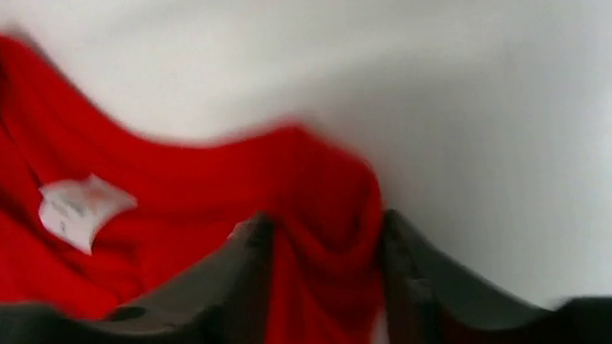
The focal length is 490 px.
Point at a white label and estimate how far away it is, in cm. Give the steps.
Position in the image: (76, 208)
Edges: (62, 239), (100, 178)
Apparent span = √((100 − 62)² + (239 − 178)²) = 72 px
Physical span ≈ 2.6 cm
Depth = focal length × physical span ÷ apparent span = 490 × 2.6 ÷ 72 = 17.7 cm
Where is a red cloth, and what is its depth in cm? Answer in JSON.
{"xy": [16, 131], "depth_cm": 19.5}
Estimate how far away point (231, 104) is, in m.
0.17
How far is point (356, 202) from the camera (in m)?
0.15
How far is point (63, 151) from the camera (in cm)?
19.0
